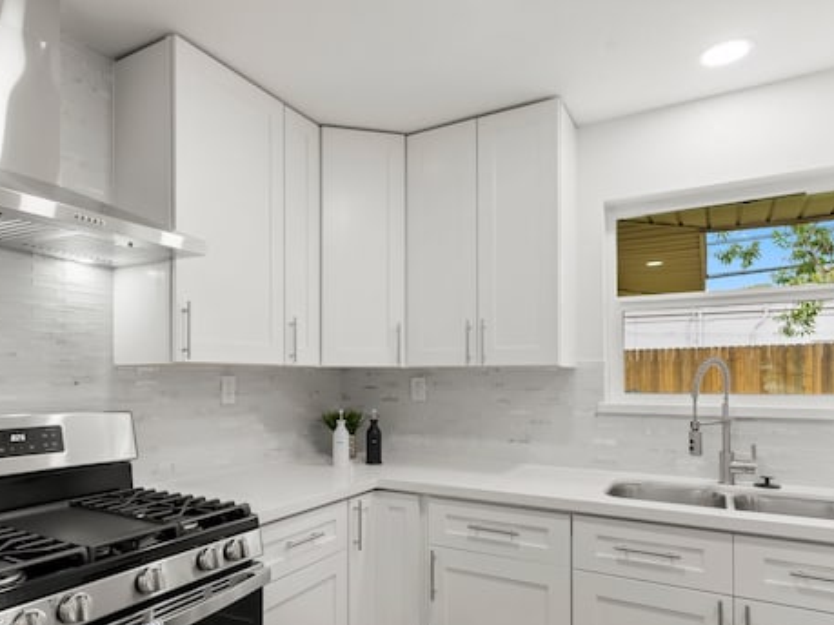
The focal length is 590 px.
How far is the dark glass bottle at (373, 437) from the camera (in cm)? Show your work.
Opposite edges: (373, 411), (373, 464)
Actual size ≈ 25.4 cm
Size in pixels = 464 - 411 = 53 px
Distance = focal length · actual size / size in pixels = 590 · 25.4 / 53 = 282.8 cm
